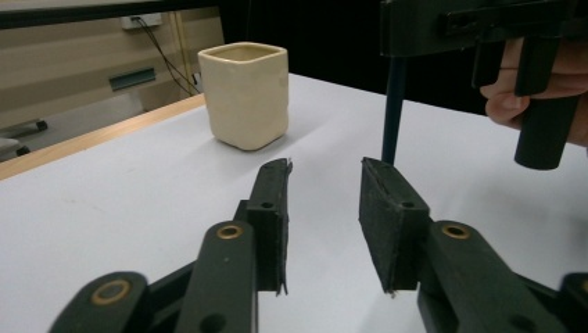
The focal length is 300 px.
est. length of the cream square cup at pixel (243, 67):
13.5 cm.
object width the cream square cup at pixel (243, 67):
9.6 cm.
front-most of the dark handle at pixel (548, 117), the cream square cup at pixel (243, 67):
The dark handle.
